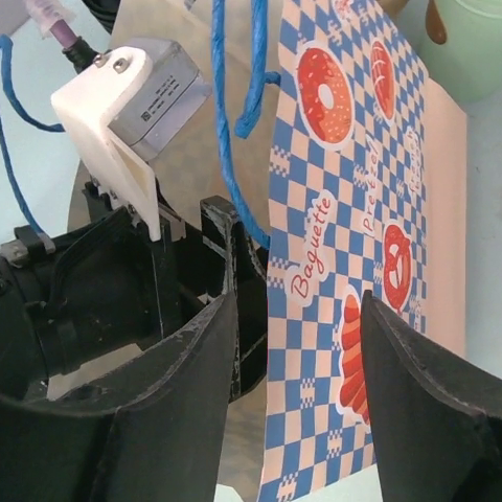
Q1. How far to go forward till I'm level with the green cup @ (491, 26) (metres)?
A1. In the gripper's forward direction, the gap from the tips to the green cup @ (491, 26) measures 0.318 metres.

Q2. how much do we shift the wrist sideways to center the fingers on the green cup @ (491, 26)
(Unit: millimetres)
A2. The side-to-side move that centers the gripper on the green cup @ (491, 26) is 168 millimetres to the right.

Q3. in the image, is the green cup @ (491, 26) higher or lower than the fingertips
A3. The green cup @ (491, 26) is higher in the image.

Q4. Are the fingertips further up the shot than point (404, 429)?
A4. Yes.

